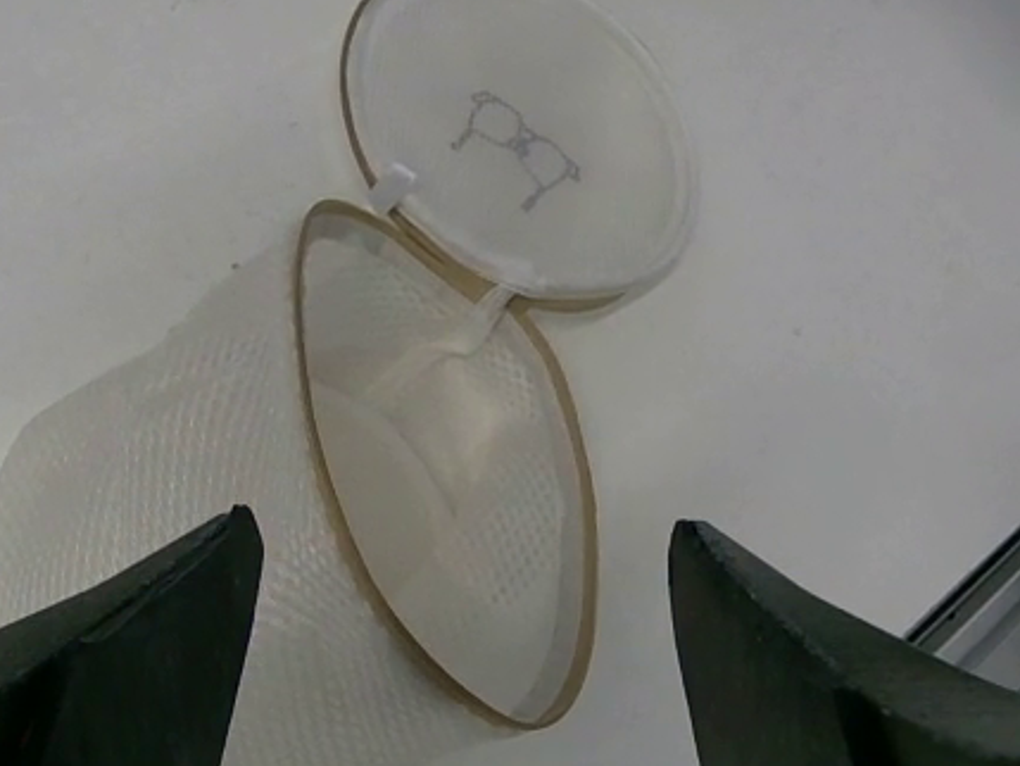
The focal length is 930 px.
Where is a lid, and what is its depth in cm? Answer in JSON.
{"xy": [493, 91], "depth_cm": 39.8}
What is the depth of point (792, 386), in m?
0.42
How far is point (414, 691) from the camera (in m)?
0.23
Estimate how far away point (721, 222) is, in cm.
42.2
